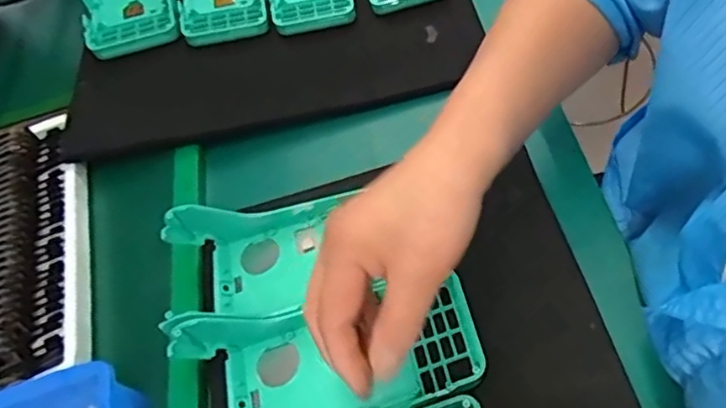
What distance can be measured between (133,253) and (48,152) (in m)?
0.12

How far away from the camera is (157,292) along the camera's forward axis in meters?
0.46

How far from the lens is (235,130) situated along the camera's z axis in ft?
1.65

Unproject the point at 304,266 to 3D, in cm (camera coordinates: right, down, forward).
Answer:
(-3.6, 4.1, 42.4)

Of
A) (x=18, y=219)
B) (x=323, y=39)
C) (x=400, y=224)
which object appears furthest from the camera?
(x=323, y=39)

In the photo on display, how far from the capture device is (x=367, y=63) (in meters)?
0.52

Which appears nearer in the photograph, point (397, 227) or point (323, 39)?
point (397, 227)

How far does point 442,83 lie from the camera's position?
1.573 ft

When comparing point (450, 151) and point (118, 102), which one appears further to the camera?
point (118, 102)

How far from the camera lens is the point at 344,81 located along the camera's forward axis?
51.1 centimetres

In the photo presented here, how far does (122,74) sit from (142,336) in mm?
229

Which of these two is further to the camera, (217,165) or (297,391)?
(217,165)

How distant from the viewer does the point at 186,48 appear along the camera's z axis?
1.755 ft

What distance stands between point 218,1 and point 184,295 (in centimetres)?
27.7

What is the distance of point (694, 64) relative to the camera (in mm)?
240

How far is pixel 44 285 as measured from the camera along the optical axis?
45.4 centimetres

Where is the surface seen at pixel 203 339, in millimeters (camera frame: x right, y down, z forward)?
(-91, 79, 389)

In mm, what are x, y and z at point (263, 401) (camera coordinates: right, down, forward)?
(-56, 118, 393)

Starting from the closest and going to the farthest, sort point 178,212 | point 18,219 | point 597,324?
point 597,324
point 178,212
point 18,219

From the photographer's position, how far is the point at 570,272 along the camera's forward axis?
38.2cm

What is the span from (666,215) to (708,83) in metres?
0.13

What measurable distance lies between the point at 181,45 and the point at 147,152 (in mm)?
103

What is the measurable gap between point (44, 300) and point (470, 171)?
318mm
